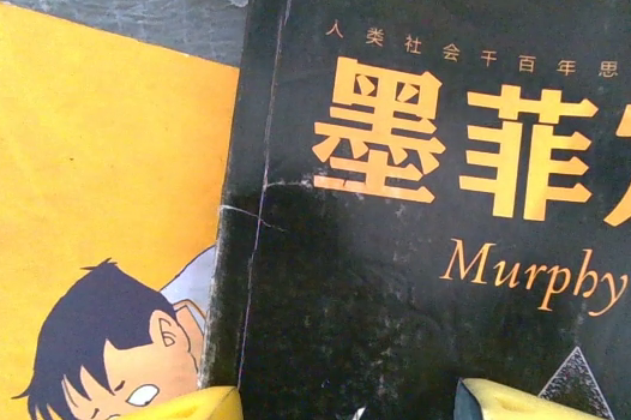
<question>If the gripper slid straight sideways into the cartoon boy at (120, 341), which side of the cartoon boy at (120, 341), as the camera sees it, would not take the hit, left or right?</question>
<answer>left</answer>
<question>If only the right half of the picture were blacked out, would the cartoon boy at (120, 341) be mostly blacked out too?</question>
<answer>no</answer>
<question>In the camera view, which side of the yellow book at (98, 129), right or left, faces away from the gripper?</question>
<answer>left</answer>
<question>If y increases upward from the bottom of the image, is the y of the yellow book at (98, 129) minus the y of the cartoon boy at (120, 341) negative or positive?</question>
<answer>positive</answer>
<question>Where would you grab the yellow book at (98, 129), its left or right side, to pull it in toward the middle of the image?</question>
<answer>right</answer>
